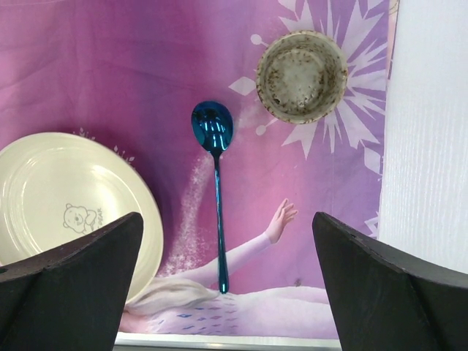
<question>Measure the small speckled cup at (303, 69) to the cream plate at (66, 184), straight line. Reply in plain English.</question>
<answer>As the crow flies, the small speckled cup at (303, 69) to the cream plate at (66, 184) is 0.267 meters.</answer>
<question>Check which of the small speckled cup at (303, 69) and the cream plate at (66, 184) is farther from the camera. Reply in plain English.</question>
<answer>Of the pair the small speckled cup at (303, 69) and the cream plate at (66, 184), the one farther out is the cream plate.</answer>
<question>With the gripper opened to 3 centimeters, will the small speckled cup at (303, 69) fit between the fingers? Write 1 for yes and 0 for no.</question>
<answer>0</answer>
